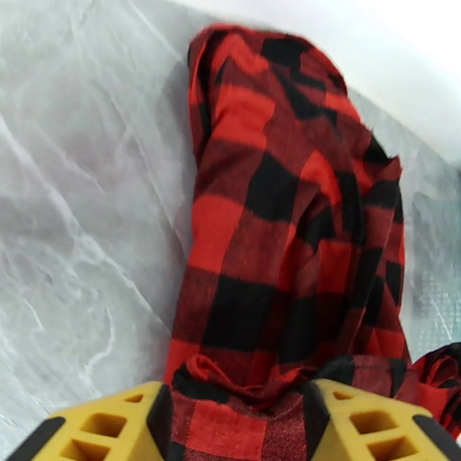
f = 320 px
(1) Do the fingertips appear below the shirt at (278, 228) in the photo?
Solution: yes
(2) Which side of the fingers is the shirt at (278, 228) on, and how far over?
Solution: right: 21 mm
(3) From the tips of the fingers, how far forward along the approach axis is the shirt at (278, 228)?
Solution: 107 mm
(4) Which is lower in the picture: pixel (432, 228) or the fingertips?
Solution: the fingertips
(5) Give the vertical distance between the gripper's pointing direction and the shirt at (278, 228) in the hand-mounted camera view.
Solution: up: 5 mm
